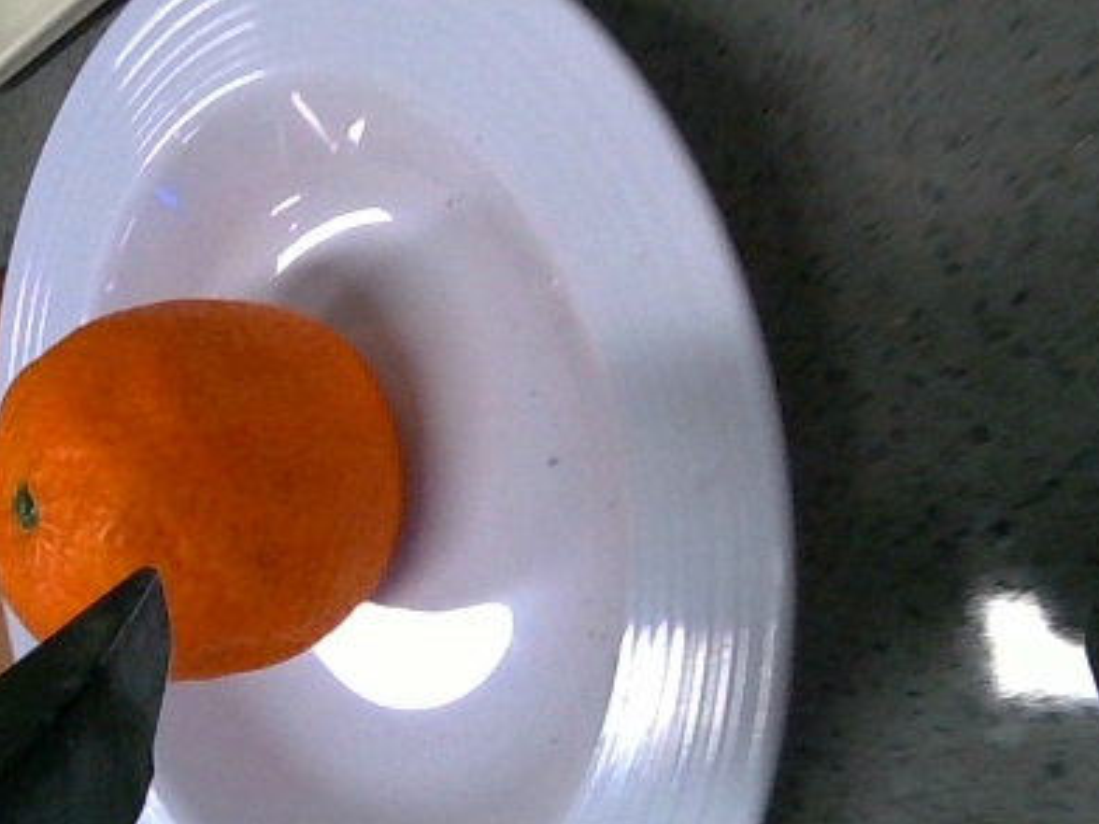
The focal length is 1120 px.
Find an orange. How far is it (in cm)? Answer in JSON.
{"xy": [192, 489], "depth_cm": 17.7}
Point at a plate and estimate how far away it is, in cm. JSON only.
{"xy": [696, 332], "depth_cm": 15.2}
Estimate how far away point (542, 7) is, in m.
0.162
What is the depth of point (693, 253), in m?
0.150
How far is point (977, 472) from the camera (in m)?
0.152
